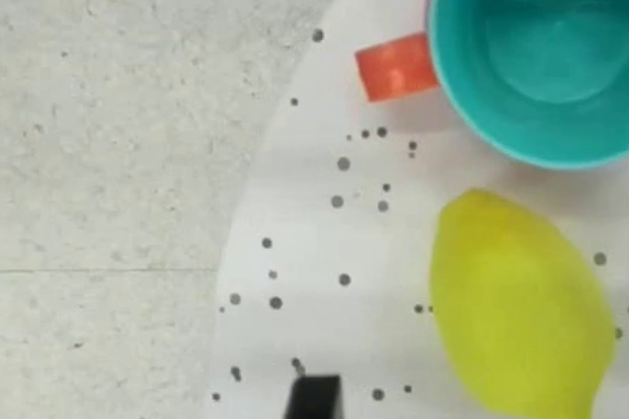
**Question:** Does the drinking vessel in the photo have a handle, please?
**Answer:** Yes, it does.

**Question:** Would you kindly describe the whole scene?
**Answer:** A cup with a teal interior and a reddish-orange handle sits near a yellow lemon on a white surface dotted with dark spots. The surface has a curved edge, and pale speckled flooring is visible beyond it. A dark gripper tip can be seen at the bottom of the view.

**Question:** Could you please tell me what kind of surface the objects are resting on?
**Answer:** A white surface with dark speckles

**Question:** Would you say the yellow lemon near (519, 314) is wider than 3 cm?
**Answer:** Yes

